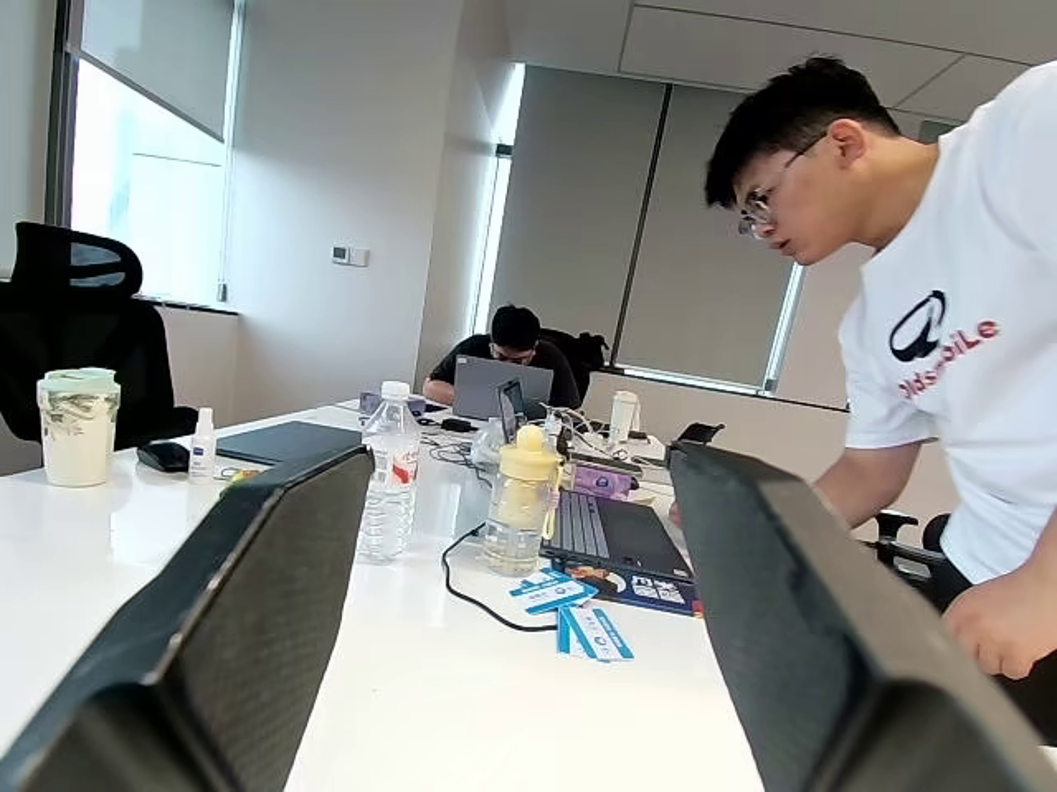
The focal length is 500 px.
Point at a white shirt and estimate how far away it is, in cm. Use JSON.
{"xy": [948, 330], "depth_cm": 62.9}
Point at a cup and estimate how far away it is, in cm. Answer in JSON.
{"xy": [78, 400], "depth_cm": 64.3}
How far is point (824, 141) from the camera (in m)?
0.68
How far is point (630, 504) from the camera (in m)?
1.07
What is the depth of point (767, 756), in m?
0.07
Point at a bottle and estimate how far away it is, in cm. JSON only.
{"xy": [390, 433], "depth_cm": 57.3}
